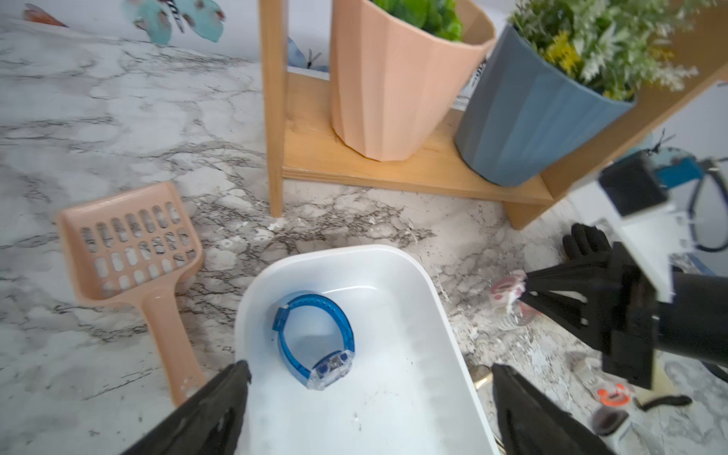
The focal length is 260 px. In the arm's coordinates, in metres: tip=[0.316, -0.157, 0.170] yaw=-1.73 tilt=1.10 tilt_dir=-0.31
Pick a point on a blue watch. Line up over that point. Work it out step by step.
Blue watch: at (315, 342)
Spot straight below the gripper: (316, 401)
Gap right in the picture: about -0.006 m
Gap up in the picture: about 0.044 m
Picture right, in the arm's axes = (cos(yaw), sin(yaw)) = (cos(-1.73), sin(-1.73)) = (-0.159, -0.987)
Picture up, in the arm's axes = (-sin(yaw), cos(yaw)) = (0.987, -0.159)
Move = gap right * picture right + gap up * picture up = -0.006 * (-0.159, -0.987) + 0.044 * (0.987, -0.159) = (0.044, -0.001) m
New position = tip + move = (0.316, -0.157) + (0.044, -0.001) = (0.360, -0.158) m
Distance to move = sqrt(0.044^2 + (-0.001)^2) = 0.044 m
Lined up before moving (within 0.02 m)? 0.044 >= 0.02, so no
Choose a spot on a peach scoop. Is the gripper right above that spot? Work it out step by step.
Peach scoop: at (130, 252)
Spot straight below the gripper: (316, 401)
Gap right in the picture: about -0.183 m
Gap up in the picture: about 0.107 m
Picture right, in the arm's axes = (cos(yaw), sin(yaw)) = (cos(-1.73), sin(-1.73)) = (-0.159, -0.987)
Picture up, in the arm's axes = (-sin(yaw), cos(yaw)) = (0.987, -0.159)
Move = gap right * picture right + gap up * picture up = -0.183 * (-0.159, -0.987) + 0.107 * (0.987, -0.159) = (0.135, 0.164) m
New position = tip + move = (0.316, -0.157) + (0.135, 0.164) = (0.451, 0.007) m
Distance to move = sqrt(0.135^2 + 0.164^2) = 0.212 m
Lined up (within 0.02 m)? 0.212 >= 0.02, so no
